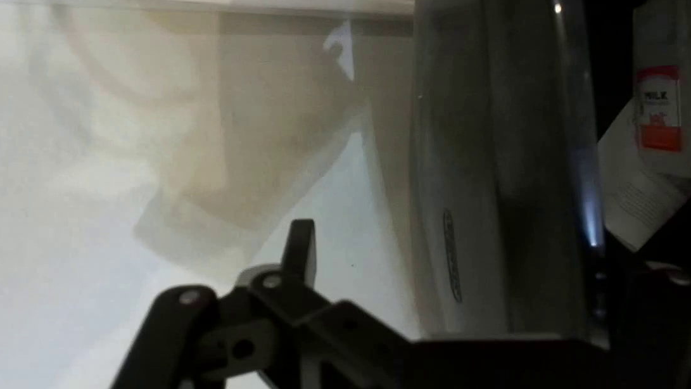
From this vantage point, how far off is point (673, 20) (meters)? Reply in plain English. 0.447 m from the camera.
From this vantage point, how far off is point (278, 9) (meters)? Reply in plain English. 0.323 m from the camera.
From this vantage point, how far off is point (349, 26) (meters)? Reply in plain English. 0.364 m from the camera.
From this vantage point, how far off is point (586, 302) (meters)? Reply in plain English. 0.120 m from the camera.
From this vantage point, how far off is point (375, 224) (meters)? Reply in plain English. 0.391 m from the camera.
